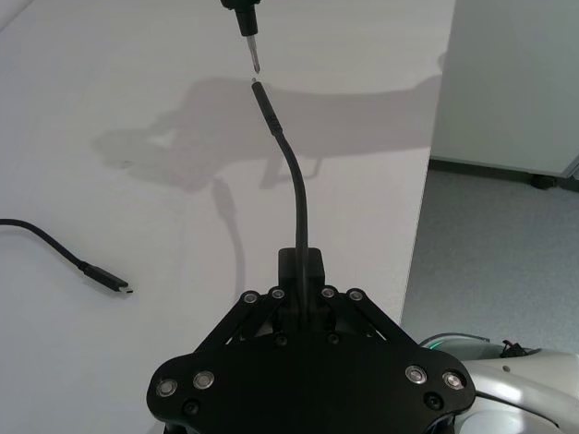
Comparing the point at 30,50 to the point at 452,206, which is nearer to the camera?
the point at 30,50

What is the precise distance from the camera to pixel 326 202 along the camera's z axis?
274 mm

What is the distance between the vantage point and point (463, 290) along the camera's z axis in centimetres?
121.6

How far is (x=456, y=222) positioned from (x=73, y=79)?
1314mm

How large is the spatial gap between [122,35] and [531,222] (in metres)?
1.47

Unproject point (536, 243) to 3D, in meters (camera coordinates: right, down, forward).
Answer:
(0.894, 0.095, 1.306)

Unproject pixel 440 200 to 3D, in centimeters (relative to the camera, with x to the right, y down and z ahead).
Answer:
(58.8, -6.3, 141.3)

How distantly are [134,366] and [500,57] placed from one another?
45.51 inches

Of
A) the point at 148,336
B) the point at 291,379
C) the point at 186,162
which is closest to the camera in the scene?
the point at 291,379

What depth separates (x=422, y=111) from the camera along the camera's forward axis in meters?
0.32

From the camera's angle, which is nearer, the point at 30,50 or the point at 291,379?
the point at 291,379

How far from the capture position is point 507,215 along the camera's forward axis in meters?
1.37

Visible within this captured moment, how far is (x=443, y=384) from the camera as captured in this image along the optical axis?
100mm

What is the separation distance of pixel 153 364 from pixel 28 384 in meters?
0.08

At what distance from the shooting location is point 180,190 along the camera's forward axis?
0.932 ft

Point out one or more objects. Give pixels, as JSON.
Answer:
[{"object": "cable", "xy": [296, 195]}]

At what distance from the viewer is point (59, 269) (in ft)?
0.85

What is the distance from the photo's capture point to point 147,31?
1.320ft
